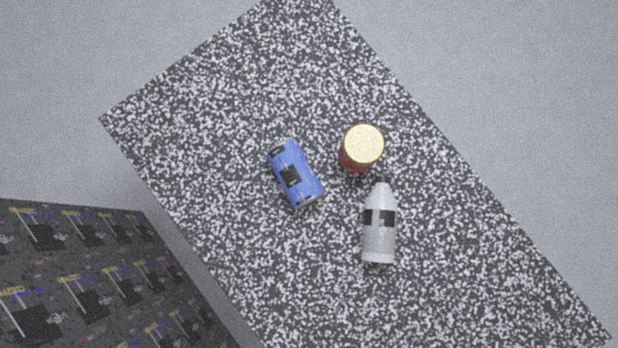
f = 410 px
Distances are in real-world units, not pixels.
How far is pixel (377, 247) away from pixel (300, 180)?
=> 18.2 cm
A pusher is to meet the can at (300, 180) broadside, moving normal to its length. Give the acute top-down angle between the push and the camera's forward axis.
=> 62°
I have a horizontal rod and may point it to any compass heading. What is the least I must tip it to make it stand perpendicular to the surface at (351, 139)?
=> 89°
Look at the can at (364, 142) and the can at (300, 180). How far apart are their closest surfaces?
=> 5.6 cm
